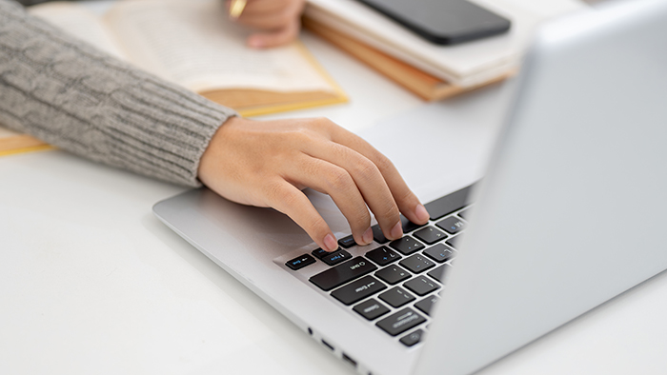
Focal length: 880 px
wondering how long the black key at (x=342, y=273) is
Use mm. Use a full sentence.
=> In real life, the black key at (x=342, y=273) is about 41 millimeters long.
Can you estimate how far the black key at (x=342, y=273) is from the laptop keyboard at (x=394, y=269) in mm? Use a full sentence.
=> In the real scene, the laptop keyboard at (x=394, y=269) and the black key at (x=342, y=273) are separated by 34 millimeters, point to point.
